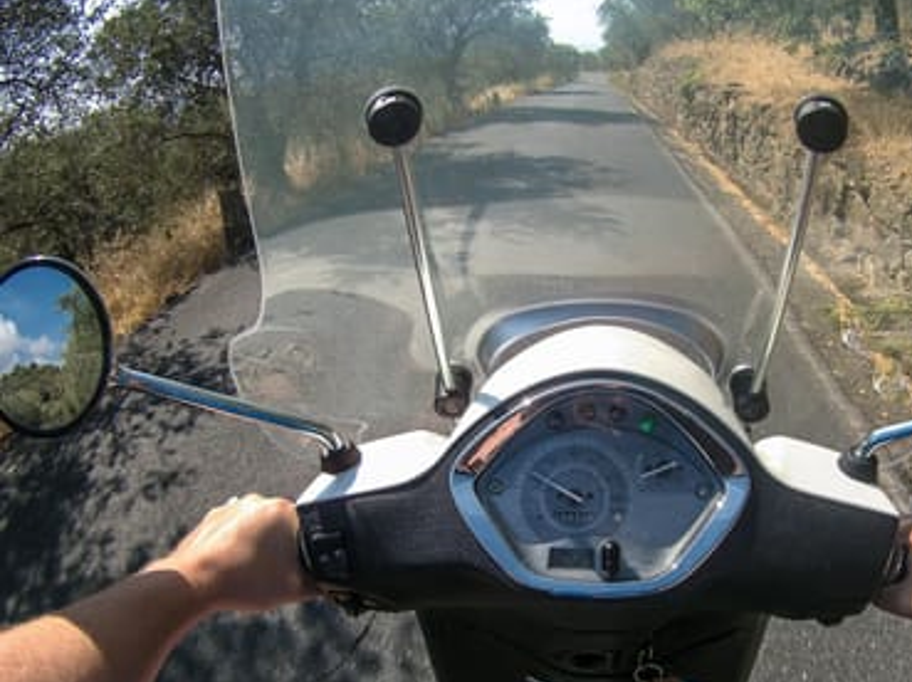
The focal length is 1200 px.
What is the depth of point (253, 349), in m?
0.958
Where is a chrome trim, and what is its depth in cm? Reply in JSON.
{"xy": [594, 589], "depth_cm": 78.0}
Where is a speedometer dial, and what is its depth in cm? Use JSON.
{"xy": [596, 488], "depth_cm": 81.0}
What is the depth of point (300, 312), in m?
0.962
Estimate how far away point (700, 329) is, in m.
0.946
